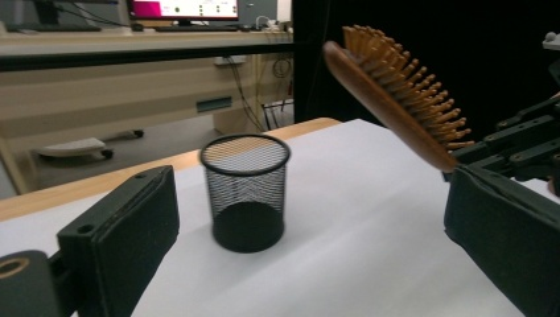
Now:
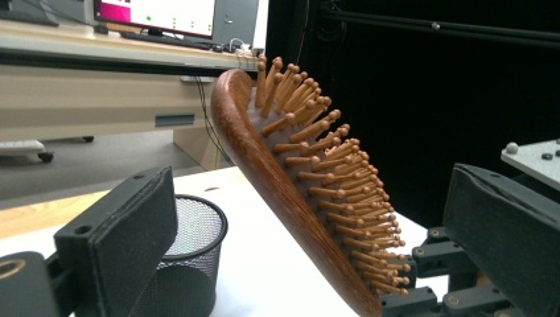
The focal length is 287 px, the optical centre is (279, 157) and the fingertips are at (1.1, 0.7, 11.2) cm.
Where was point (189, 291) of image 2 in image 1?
[258, 219]
